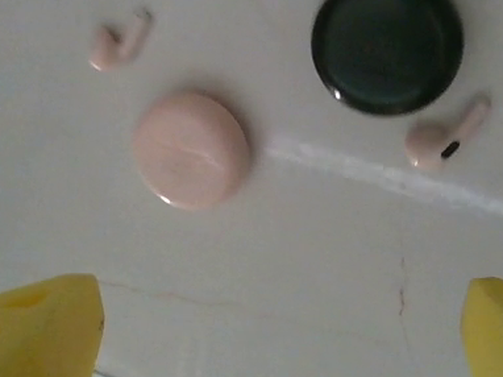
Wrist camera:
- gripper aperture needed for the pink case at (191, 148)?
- About 0.047 m
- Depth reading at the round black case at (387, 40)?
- About 0.166 m
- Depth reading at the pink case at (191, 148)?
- About 0.205 m
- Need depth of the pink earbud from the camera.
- About 0.180 m
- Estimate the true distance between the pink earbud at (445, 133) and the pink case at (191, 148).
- About 0.096 m
